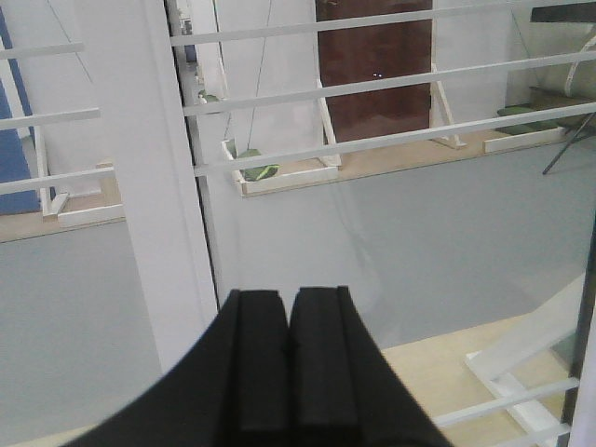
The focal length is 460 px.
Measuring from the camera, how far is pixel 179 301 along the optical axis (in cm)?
53.1

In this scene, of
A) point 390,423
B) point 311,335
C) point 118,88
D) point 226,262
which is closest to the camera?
point 390,423

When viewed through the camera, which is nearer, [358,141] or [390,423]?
[390,423]

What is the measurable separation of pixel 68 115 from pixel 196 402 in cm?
48.3

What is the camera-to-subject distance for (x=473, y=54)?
500 millimetres

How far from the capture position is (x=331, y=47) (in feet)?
1.546

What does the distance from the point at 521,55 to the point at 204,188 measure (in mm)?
391

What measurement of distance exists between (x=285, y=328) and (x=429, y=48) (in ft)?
1.532

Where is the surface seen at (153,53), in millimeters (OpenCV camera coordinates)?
(-128, -144, 437)

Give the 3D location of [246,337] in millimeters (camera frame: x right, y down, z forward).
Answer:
(-9, 28, 95)

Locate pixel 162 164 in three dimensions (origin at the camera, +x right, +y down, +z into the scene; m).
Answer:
(-0.130, -0.042, 0.473)

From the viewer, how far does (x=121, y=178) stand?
469mm

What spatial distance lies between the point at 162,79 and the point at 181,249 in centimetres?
18.2

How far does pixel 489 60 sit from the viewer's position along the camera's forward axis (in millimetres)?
508

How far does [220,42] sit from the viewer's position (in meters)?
0.464

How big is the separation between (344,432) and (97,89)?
43.8cm

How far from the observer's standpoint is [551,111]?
55.5 cm

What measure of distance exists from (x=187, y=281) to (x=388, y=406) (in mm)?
473

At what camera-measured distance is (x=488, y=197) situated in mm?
605

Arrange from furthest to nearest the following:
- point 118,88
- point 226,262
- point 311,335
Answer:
point 226,262 > point 118,88 > point 311,335

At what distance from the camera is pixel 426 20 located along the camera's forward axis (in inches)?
19.72

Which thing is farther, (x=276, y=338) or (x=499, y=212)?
(x=499, y=212)

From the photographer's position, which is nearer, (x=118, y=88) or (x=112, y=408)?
(x=118, y=88)
